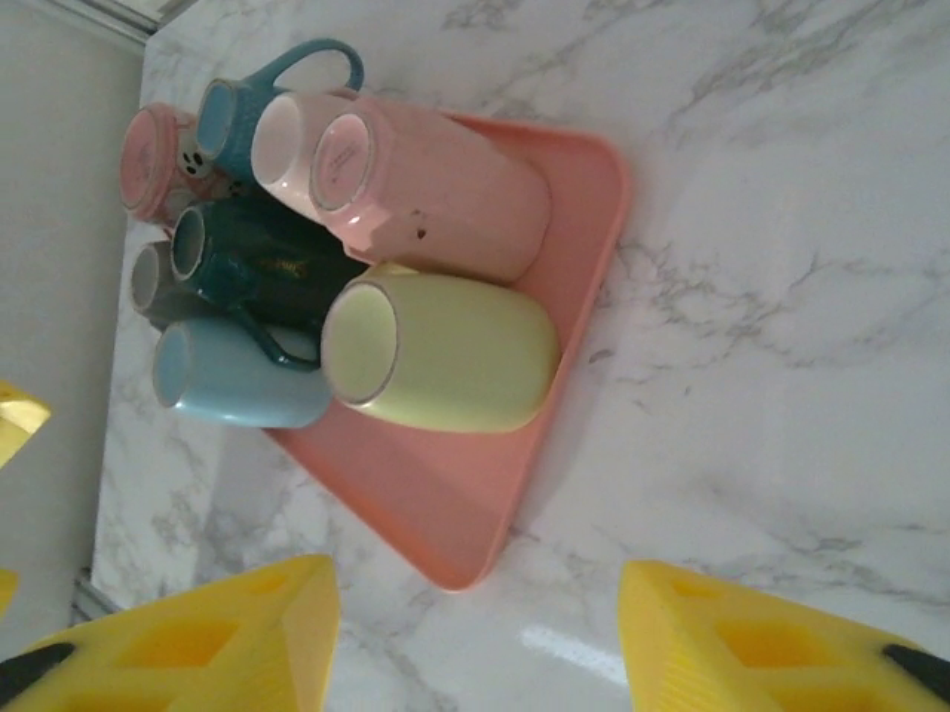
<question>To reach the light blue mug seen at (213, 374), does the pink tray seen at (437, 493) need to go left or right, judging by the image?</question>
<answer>Left.</answer>
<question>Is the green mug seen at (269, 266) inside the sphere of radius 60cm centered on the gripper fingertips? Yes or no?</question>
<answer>Yes.</answer>
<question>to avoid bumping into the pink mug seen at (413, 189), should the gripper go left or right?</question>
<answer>Right.</answer>
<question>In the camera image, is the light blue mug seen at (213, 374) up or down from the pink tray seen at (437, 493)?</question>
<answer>Up.</answer>
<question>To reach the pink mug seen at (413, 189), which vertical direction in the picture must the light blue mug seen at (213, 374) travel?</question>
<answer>Up.</answer>
